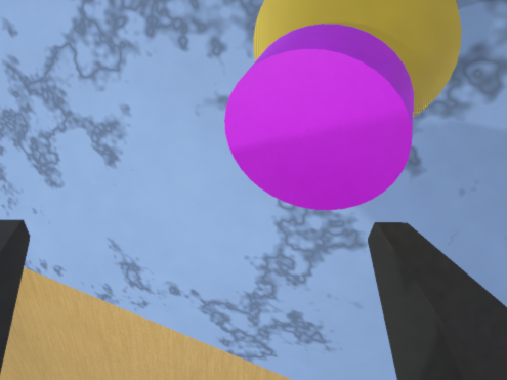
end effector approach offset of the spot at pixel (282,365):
81 mm
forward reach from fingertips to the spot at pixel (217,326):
106 mm
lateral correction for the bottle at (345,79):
Right
